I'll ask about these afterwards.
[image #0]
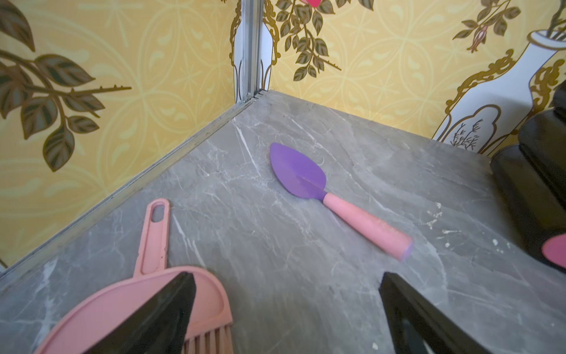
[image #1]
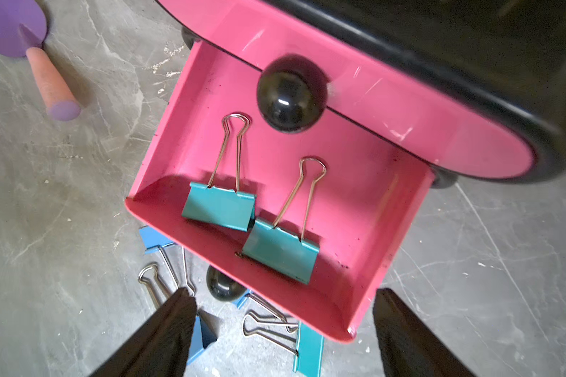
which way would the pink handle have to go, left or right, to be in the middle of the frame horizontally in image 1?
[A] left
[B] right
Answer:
[B]
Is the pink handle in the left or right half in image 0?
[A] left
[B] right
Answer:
[B]
